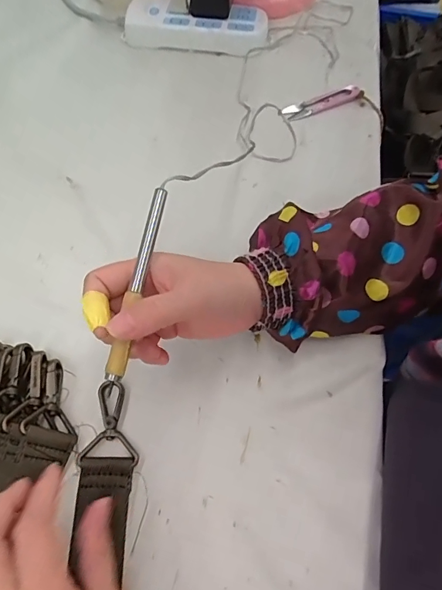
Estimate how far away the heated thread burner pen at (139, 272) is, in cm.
25.3
